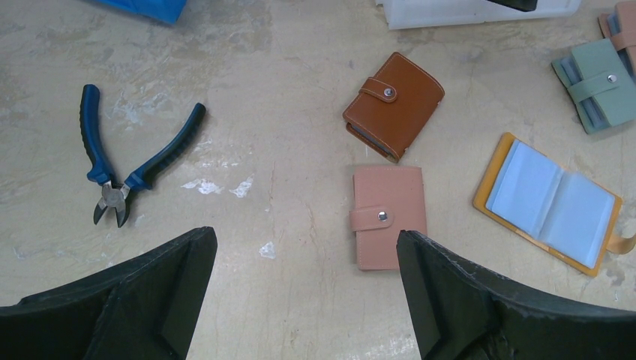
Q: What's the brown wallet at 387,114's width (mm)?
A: That'd be about 81 millimeters.
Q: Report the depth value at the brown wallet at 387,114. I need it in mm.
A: Estimated at 356 millimeters.
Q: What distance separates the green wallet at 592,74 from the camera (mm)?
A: 382 millimeters.
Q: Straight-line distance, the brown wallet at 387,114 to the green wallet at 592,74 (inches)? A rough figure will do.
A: About 10 inches, straight-line.
